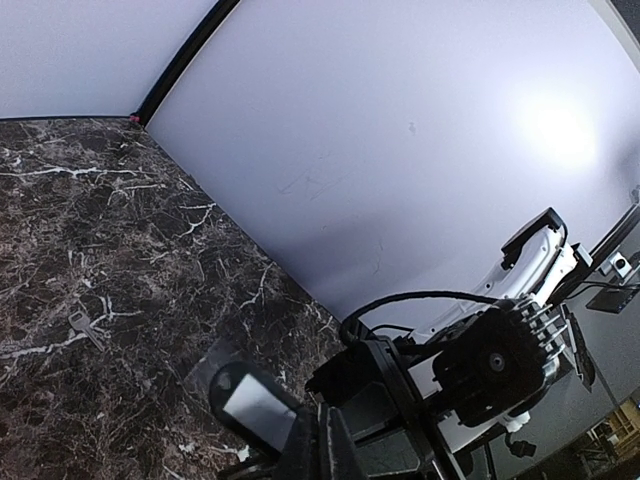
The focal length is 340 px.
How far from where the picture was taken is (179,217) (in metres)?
0.572

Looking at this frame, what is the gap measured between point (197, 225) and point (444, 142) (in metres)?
0.509

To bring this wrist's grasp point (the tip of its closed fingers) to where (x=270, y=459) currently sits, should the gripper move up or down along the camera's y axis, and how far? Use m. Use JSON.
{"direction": "down", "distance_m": 0.025}

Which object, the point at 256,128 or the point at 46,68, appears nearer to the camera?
the point at 46,68

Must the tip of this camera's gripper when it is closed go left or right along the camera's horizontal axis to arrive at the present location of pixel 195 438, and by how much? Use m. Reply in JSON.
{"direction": "left", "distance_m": 0.124}

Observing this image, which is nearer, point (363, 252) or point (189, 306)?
point (189, 306)

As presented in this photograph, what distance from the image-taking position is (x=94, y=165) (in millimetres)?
484

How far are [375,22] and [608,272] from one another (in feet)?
2.559

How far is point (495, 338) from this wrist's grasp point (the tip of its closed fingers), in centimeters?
6.8

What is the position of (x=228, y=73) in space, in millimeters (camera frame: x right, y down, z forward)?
(-188, -381, 701)

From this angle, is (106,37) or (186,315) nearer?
(186,315)

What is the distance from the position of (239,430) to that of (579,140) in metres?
0.813

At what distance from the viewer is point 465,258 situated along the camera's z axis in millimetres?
693

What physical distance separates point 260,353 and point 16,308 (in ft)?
1.095

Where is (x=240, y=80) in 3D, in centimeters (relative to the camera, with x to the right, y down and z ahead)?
(-15.8, -36.0, 69.9)

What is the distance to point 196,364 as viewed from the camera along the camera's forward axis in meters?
0.383

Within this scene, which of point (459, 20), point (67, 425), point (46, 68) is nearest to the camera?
point (67, 425)

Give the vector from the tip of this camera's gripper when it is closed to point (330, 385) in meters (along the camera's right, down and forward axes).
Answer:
(0.008, 0.028, 0.092)

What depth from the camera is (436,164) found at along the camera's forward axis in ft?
2.159

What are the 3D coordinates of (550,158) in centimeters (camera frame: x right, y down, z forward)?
(50.9, -17.7, 59.4)

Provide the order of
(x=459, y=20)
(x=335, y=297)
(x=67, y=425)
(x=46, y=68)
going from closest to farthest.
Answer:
(x=67, y=425) → (x=46, y=68) → (x=459, y=20) → (x=335, y=297)

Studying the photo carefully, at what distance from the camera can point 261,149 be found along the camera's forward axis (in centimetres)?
73.2

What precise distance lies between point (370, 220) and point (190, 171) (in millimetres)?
439

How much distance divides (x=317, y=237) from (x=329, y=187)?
4.47 inches

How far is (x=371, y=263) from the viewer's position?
29.30 inches

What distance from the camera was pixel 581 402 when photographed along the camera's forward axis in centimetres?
88.0

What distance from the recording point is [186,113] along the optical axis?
2.450 ft
